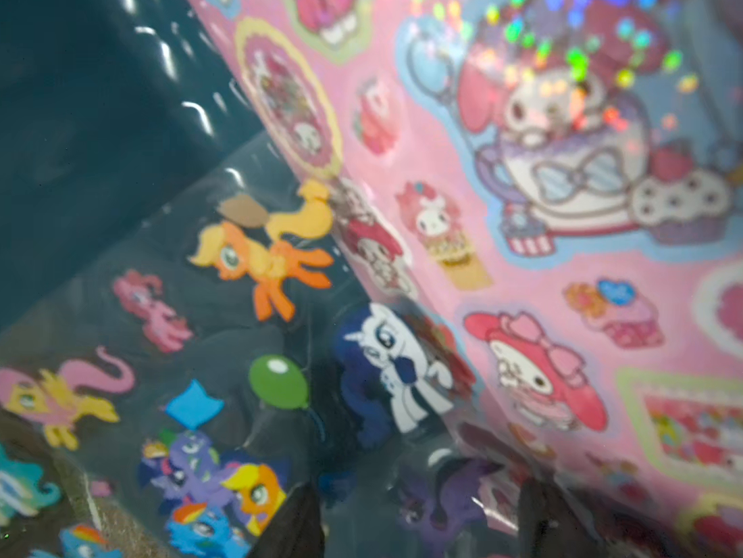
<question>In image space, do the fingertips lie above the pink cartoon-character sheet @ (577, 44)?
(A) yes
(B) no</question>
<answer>(B)</answer>
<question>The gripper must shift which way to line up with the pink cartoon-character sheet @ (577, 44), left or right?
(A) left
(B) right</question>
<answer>(B)</answer>
